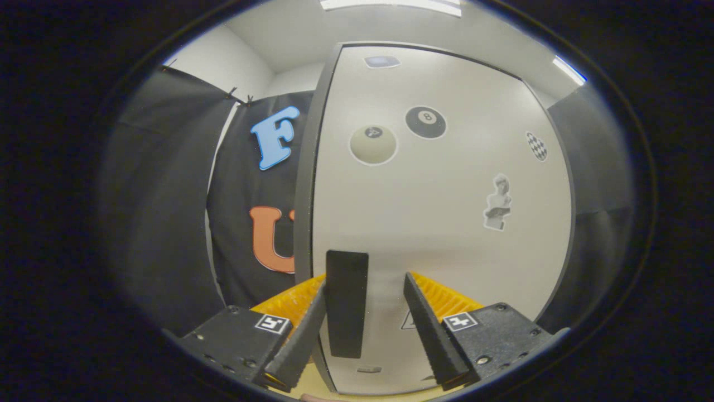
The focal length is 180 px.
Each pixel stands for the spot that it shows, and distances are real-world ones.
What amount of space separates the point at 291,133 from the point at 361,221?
29.27 inches

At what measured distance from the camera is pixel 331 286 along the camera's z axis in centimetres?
11.8

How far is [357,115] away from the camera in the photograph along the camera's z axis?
0.516ft

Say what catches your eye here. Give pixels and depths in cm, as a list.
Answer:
- shoe cabinet door (447, 184): 14.6 cm
- dark upright handle (347, 304): 11.6 cm

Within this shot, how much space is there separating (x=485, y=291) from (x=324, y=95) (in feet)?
0.977

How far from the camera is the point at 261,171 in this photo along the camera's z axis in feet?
2.226

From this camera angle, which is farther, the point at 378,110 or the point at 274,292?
the point at 274,292

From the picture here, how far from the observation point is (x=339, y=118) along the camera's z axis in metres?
0.158

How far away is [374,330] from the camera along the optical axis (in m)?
0.133

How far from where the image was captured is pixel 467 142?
0.149 metres

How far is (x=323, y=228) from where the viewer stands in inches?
5.76

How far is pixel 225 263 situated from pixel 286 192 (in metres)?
0.528

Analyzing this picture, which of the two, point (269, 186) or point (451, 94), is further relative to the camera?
point (269, 186)

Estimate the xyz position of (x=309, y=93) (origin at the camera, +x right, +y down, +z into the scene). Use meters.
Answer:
(-0.274, -0.658, 0.740)

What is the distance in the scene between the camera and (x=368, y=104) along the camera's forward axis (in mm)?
158

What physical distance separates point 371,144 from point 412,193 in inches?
2.39

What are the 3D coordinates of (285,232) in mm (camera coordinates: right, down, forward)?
(-296, 130, 645)

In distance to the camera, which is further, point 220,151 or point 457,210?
point 220,151
